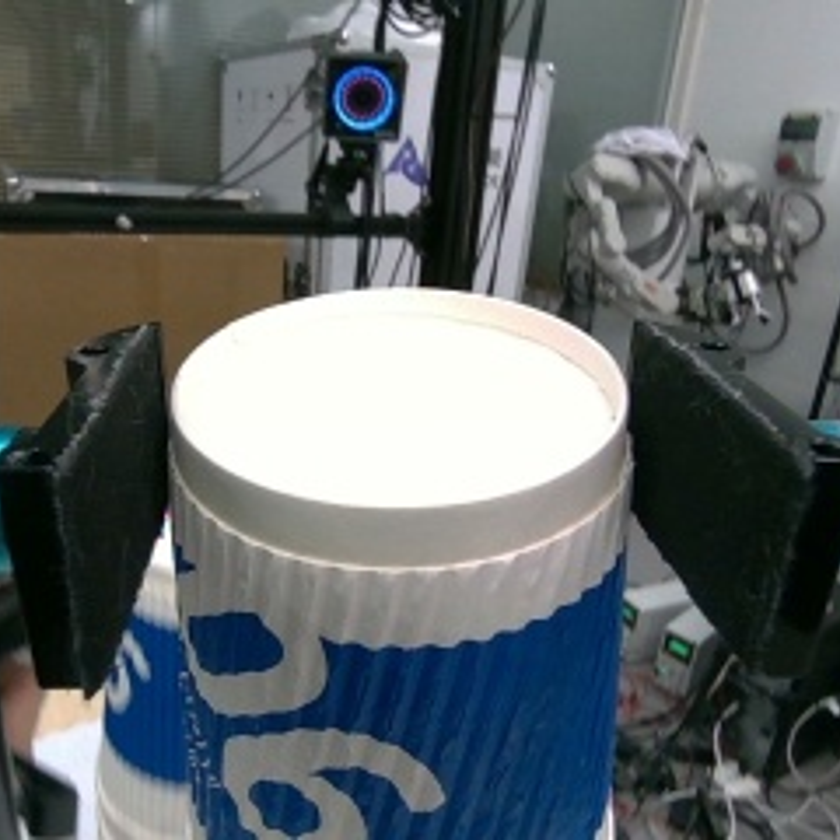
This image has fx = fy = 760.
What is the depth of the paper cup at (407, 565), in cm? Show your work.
Real size ≈ 5.2 cm
Endpoints: (180, 565), (621, 565)
Size in the image = 621 − 180 = 441 px
Depth = focal length × real size / size in the image = 760 × 5.2 / 441 = 9.0 cm
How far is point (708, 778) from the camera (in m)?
1.508
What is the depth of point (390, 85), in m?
1.183
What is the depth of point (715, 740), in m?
1.552
